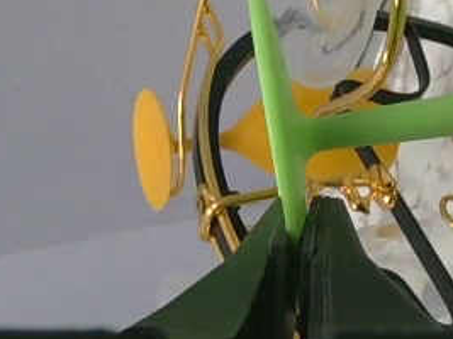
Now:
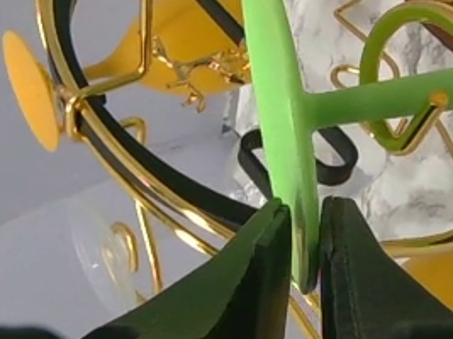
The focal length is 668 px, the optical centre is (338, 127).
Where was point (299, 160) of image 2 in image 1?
moved
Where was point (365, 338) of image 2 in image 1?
on the gripper
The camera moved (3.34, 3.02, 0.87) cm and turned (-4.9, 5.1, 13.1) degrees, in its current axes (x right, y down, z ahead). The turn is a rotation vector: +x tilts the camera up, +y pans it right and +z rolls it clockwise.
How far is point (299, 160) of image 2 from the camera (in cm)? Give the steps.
Same point in image 1: it moved, so can't triangulate
Depth ~ 13.7 cm
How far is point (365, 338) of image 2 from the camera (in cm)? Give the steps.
Same point in image 1: it moves with the camera, so can't triangulate
Depth ~ 7.2 cm
